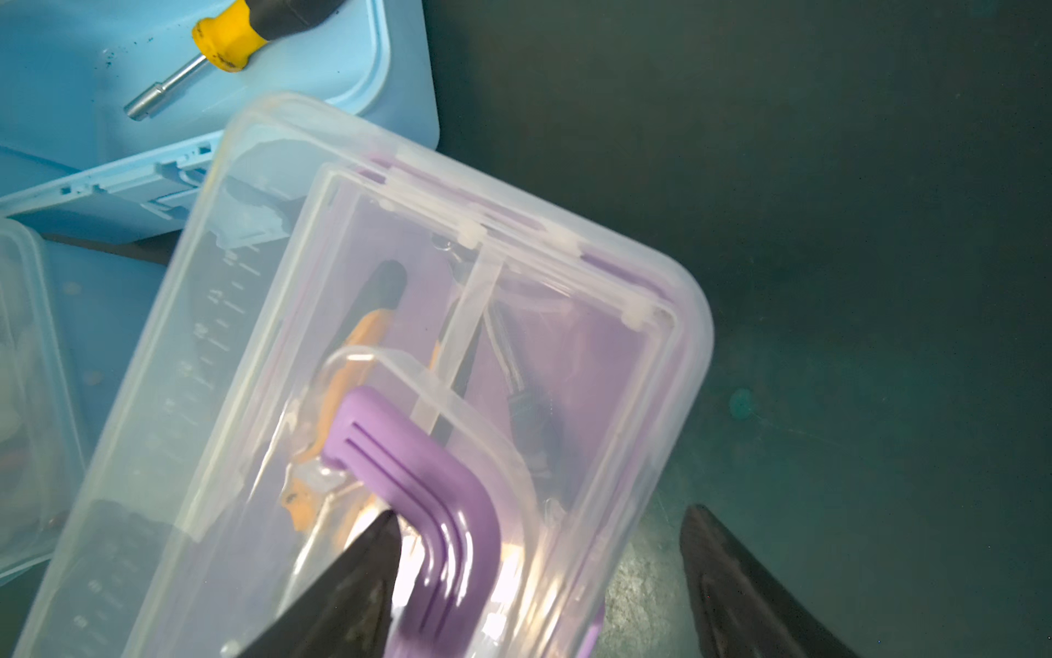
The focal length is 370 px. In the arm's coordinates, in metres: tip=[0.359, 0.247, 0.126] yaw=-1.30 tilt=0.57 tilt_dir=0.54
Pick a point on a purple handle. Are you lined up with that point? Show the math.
Purple handle: at (378, 446)
Going straight down, the gripper lands at: (564, 441)
Offset right in the picture: about -0.037 m
Offset up in the picture: about 0.022 m
Picture right, in the arm's axes = (cos(yaw), sin(yaw)) = (cos(-1.30), sin(-1.30)) = (0.267, -0.964)
Picture up, in the arm's axes = (-sin(yaw), cos(yaw)) = (0.964, 0.267)
Move = offset right * picture right + offset up * picture up = -0.037 * (0.267, -0.964) + 0.022 * (0.964, 0.267) = (0.011, 0.042) m
Goal = tip + move = (0.359, 0.247) + (0.011, 0.042) = (0.370, 0.289) m
Distance to move = sqrt(0.011^2 + 0.042^2) = 0.043 m
Lined up (within 0.02 m)? 0.043 >= 0.02, so no
